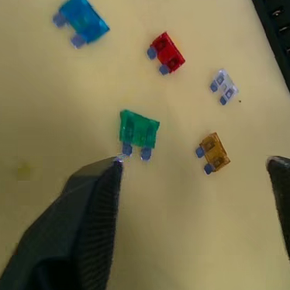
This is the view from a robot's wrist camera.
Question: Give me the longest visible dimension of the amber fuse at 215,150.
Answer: I'd say 18 mm.

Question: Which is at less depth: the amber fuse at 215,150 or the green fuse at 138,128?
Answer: The green fuse is nearer.

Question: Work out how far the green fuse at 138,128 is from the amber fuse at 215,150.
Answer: Roughly 50 mm in a straight line.

